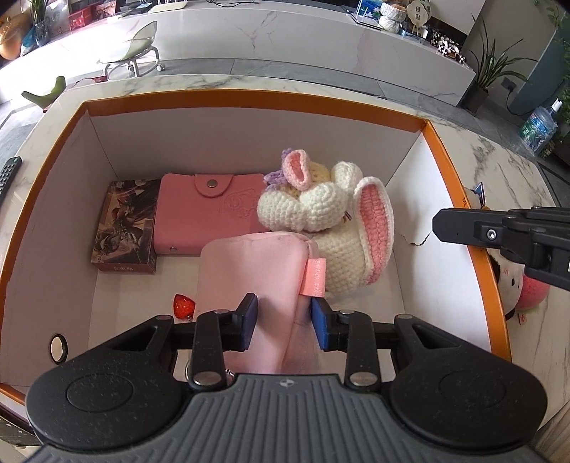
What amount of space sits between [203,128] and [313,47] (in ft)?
4.267

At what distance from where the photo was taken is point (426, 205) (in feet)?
0.656

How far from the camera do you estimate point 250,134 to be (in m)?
0.205

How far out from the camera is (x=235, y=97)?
0.565ft

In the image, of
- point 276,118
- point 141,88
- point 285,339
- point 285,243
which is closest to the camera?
point 285,339

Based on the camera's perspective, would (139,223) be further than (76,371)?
Yes

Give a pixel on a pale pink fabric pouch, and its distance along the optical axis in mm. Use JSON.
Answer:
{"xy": [249, 271], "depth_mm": 162}

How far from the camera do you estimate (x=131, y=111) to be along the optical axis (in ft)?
0.544

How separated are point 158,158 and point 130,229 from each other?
6.9cm

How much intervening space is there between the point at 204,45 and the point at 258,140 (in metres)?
1.313

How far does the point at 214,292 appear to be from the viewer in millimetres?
167

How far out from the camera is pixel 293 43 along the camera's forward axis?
1.091m

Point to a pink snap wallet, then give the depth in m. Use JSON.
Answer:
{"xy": [203, 217], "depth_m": 0.221}

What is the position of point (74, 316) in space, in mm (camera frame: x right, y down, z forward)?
(-171, 63, 156)

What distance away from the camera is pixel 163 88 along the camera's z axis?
0.343 m

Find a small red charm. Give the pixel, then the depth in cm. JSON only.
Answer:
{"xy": [184, 305], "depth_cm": 20.3}

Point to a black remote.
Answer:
(9, 175)

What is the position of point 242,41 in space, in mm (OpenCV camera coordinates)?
(-224, -998, 1068)

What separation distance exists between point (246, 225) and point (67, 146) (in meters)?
0.165

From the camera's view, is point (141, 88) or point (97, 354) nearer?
point (97, 354)

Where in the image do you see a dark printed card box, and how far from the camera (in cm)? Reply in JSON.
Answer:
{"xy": [125, 224], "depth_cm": 20.2}

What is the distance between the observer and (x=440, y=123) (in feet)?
1.363

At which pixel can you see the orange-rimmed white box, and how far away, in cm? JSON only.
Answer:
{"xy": [249, 96], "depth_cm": 17.3}
